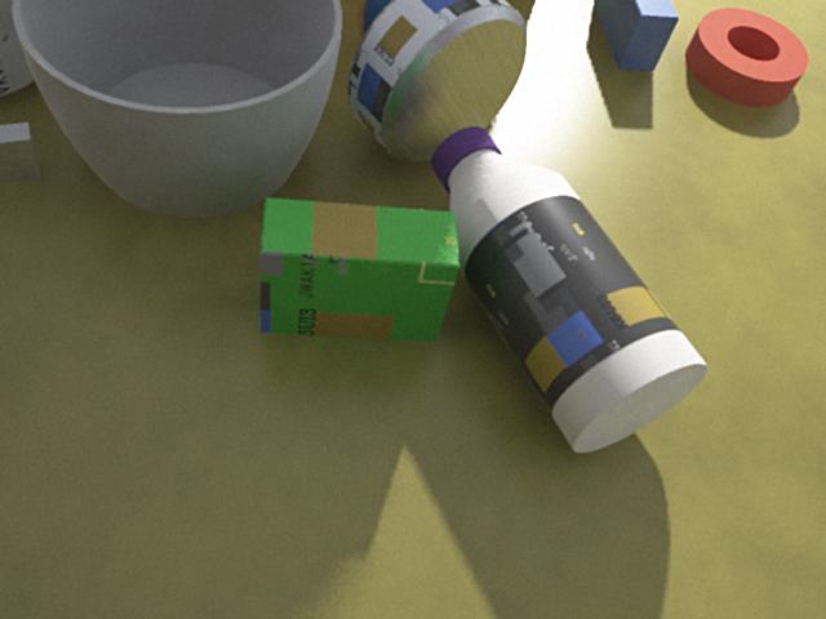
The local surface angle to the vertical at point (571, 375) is 28 deg.
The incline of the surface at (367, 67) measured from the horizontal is 71 deg.
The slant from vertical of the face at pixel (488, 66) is 0 deg.
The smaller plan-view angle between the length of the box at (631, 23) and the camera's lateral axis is 84 deg.
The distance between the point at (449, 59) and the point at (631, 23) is 6.2 in.
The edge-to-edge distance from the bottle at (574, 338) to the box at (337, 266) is 0.2 in.
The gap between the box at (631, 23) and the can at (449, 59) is 3.7 in.
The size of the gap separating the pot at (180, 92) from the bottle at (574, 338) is 2.0 in.
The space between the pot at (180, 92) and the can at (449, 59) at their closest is 0.3 in.
